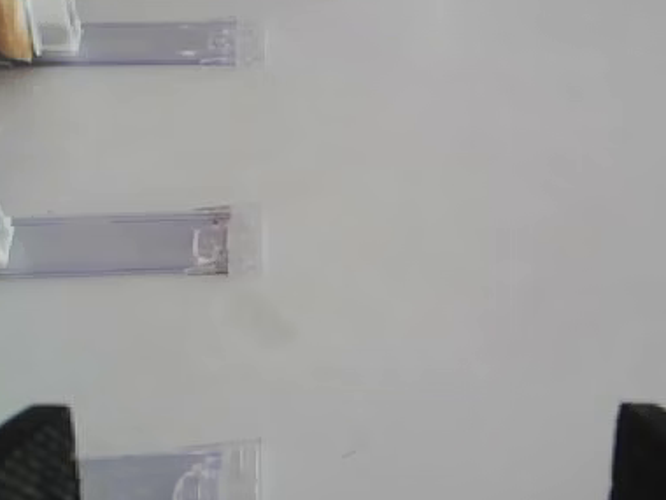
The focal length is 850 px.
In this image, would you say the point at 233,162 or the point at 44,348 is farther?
the point at 233,162

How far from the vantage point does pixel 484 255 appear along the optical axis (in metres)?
0.374

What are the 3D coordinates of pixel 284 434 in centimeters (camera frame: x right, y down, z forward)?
(-1.8, 6.8, 31.3)

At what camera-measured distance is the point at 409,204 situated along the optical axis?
39.1 cm

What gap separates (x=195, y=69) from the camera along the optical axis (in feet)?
1.466

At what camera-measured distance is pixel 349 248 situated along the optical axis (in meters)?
0.372

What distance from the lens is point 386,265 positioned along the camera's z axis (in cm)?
36.7

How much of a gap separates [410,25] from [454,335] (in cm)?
20.8

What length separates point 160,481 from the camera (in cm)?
29.9

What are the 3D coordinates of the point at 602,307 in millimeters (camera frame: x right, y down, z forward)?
(113, 24, 358)

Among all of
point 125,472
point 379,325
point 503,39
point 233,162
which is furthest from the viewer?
point 503,39

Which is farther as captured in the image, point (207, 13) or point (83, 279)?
point (207, 13)

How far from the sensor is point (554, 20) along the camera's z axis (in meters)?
0.488

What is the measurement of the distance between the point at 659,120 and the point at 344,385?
227 millimetres

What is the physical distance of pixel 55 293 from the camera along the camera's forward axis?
351mm

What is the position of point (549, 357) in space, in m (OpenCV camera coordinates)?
(0.087, 0.043, 0.341)

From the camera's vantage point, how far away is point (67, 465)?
11.6 cm

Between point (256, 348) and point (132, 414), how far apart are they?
0.176ft

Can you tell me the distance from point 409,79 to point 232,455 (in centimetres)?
23.0

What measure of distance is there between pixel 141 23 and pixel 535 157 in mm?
222

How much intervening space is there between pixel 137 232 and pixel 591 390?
20.0cm

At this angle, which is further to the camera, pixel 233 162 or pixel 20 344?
pixel 233 162

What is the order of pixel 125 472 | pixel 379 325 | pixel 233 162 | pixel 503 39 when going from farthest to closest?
1. pixel 503 39
2. pixel 233 162
3. pixel 379 325
4. pixel 125 472
